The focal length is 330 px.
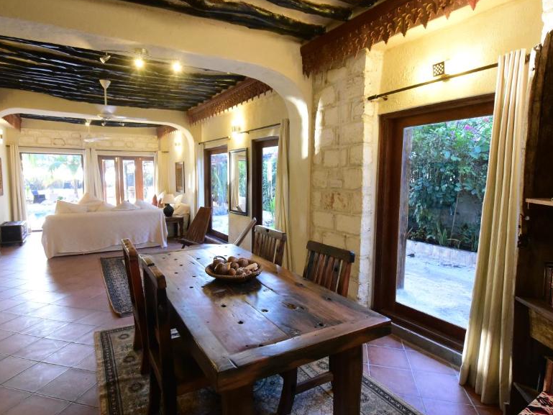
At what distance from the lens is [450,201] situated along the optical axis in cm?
259

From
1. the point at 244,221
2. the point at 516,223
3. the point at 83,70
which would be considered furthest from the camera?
the point at 244,221

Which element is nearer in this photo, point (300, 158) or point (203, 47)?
point (203, 47)

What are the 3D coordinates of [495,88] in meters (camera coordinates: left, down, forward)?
(-1.28, -0.70, 2.02)

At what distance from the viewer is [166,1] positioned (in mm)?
2403

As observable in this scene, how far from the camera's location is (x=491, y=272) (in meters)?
2.02

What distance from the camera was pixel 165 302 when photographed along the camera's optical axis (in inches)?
54.4

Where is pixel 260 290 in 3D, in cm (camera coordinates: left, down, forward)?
(9, 46, 183)

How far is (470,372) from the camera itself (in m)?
2.16

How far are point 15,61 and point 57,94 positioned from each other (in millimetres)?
1602

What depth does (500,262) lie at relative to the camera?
6.42 feet

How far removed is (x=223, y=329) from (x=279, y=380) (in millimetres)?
1056

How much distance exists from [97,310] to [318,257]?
2390mm

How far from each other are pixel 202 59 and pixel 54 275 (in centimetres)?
349

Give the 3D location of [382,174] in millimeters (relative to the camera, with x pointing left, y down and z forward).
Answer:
(-902, -280, 2874)

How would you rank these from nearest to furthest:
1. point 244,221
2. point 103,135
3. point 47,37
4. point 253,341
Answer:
point 253,341 < point 47,37 < point 244,221 < point 103,135

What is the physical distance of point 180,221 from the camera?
23.0ft

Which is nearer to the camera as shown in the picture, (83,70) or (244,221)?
(83,70)

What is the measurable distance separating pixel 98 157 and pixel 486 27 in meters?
9.13

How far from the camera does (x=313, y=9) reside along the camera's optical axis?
2.61 meters

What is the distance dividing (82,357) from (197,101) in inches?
174

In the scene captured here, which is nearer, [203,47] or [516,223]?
[516,223]

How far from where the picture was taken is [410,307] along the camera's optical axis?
2.84 m
